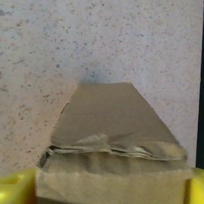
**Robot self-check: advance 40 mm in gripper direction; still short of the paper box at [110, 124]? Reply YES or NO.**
NO.

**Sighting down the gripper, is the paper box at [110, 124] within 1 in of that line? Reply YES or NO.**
YES.

